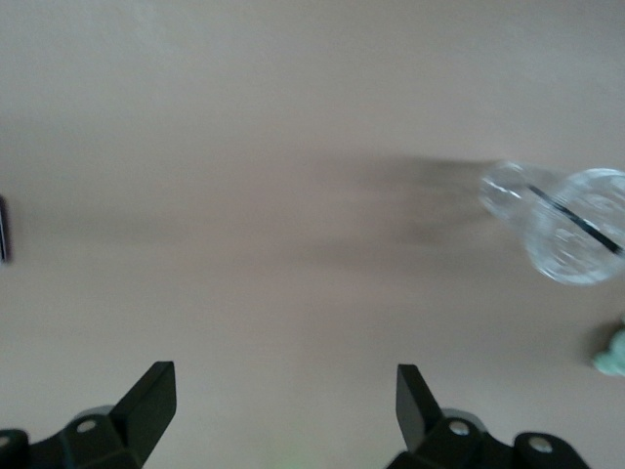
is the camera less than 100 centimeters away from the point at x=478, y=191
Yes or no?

Yes

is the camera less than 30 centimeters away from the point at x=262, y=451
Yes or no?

No

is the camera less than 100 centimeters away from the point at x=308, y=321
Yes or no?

Yes

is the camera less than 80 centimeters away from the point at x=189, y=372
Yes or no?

Yes

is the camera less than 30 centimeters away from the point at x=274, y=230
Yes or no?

No

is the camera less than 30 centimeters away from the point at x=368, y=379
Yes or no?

No

